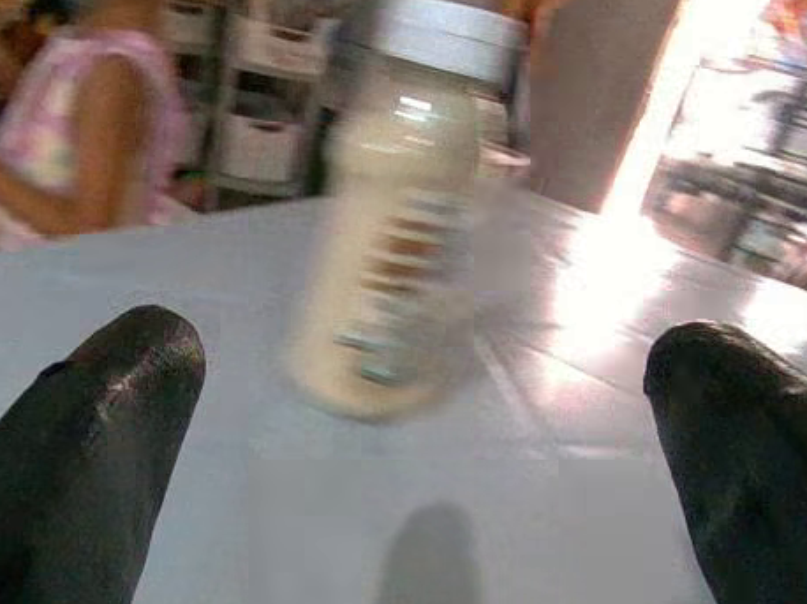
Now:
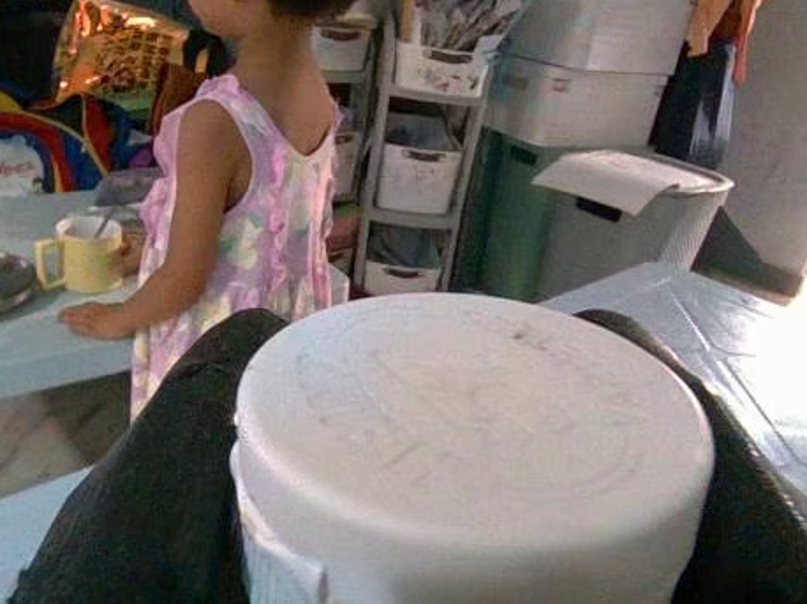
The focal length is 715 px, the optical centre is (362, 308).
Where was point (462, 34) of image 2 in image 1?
[302, 16]
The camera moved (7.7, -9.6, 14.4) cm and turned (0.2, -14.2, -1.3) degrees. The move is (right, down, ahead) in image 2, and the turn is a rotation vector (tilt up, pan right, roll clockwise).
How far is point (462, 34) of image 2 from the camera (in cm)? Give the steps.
Same point in image 1: (302, 16)
Lens distortion: small
Corrected for the turn = (302, 16) rotated by (-0.2, 14.2, 1.3) degrees = (487, 16)
Disparity in x = 487 − 462 = 25 px
Pixels from centre = 487 − 362 = 125 px
Depth = (focal length × move right − pixels from centre × move ahead) / disparity = (715 × 7.7 − 125 × 14.4) / 25 = (5505.5 − 1800) / 25 = 3705.5 / 25 = 148.2 cm
